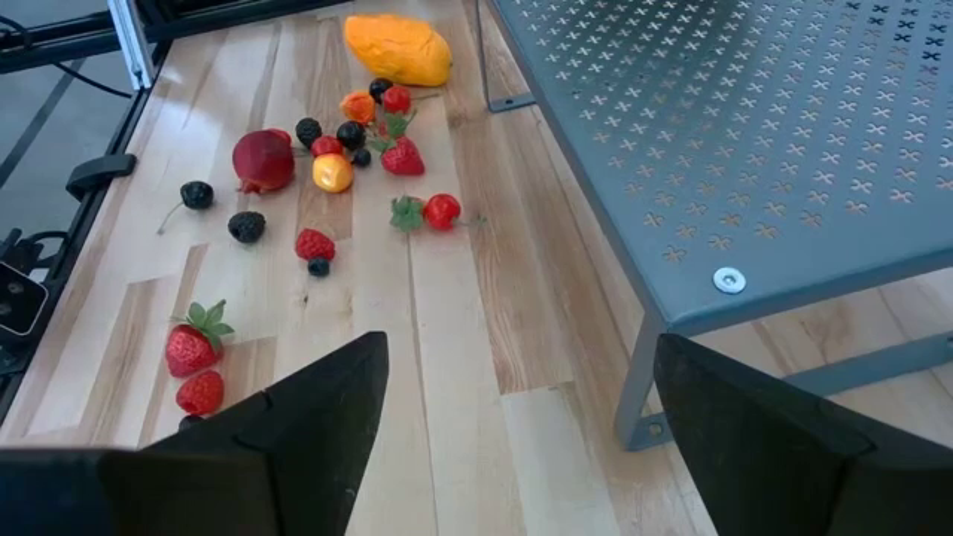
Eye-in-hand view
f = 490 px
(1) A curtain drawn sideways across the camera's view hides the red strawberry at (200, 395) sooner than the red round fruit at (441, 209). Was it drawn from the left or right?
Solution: Left.
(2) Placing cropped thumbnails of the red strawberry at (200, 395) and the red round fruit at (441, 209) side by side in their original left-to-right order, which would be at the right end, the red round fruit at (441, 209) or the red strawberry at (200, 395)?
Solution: The red round fruit.
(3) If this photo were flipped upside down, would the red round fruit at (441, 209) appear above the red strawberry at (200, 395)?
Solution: No.
